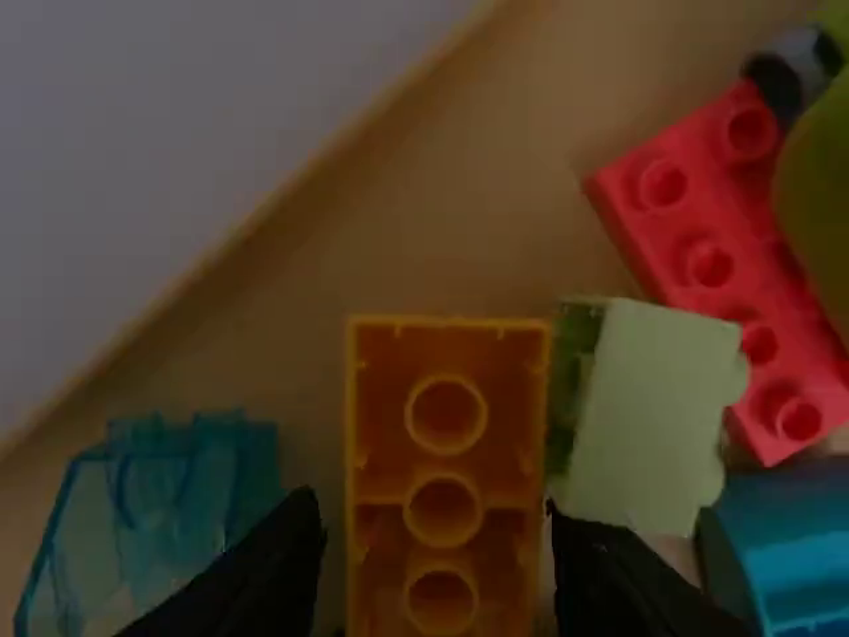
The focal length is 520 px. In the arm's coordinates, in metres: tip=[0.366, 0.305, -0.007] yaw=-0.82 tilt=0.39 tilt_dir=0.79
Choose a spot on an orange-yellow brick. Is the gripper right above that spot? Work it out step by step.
Orange-yellow brick: pixel (447, 458)
Spot straight below the gripper: (438, 511)
Gap right in the image ≈ 0.001 m
Gap up in the image ≈ 0.014 m
Image right, in the arm's axes = (cos(yaw), sin(yaw)) = (cos(-0.82), sin(-0.82)) = (0.682, -0.731)
Image up, in the arm's axes = (-sin(yaw), cos(yaw)) = (0.731, 0.682)
Move = gap right × image right + gap up × image up = 0.001 × (0.682, -0.731) + 0.014 × (0.731, 0.682) = (0.011, 0.009) m
Target = tip + move = (0.366, 0.305) + (0.011, 0.009) = (0.377, 0.314) m
Distance to move = √(0.011² + 0.009²) = 0.014 m
Lined up (within 0.02 m)? 0.014 < 0.02, so yes
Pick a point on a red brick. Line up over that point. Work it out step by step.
Red brick: pixel (710, 259)
Spot straight below the gripper: (438, 511)
Gap right in the image ≈ 0.049 m
Gap up in the image ≈ 0.046 m
Image right, in the arm's axes = (cos(yaw), sin(yaw)) = (cos(-0.82), sin(-0.82)) = (0.682, -0.731)
Image up, in the arm's axes = (-sin(yaw), cos(yaw)) = (0.731, 0.682)
Move = gap right × image right + gap up × image up = 0.049 × (0.682, -0.731) + 0.046 × (0.731, 0.682) = (0.067, -0.004) m
Target = tip + move = (0.366, 0.305) + (0.067, -0.004) = (0.433, 0.301) m
Distance to move = √(0.067² + (-0.004)²) = 0.067 m
Already lined up (within 0.02 m)? 0.067 ≥ 0.02, so no
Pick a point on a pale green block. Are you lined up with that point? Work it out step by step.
Pale green block: pixel (650, 413)
Spot straight below the gripper: (438, 511)
Gap right in the image ≈ 0.030 m
Gap up in the image ≈ 0.022 m
Image right, in the arm's axes = (cos(yaw), sin(yaw)) = (cos(-0.82), sin(-0.82)) = (0.682, -0.731)
Image up, in the arm's axes = (-sin(yaw), cos(yaw)) = (0.731, 0.682)
Move = gap right × image right + gap up × image up = 0.030 × (0.682, -0.731) + 0.022 × (0.731, 0.682) = (0.037, -0.007) m
Target = tip + move = (0.366, 0.305) + (0.037, -0.007) = (0.403, 0.298) m
Distance to move = √(0.037² + (-0.007)²) = 0.038 m
Lined up (within 0.02 m)? 0.038 ≥ 0.02, so no
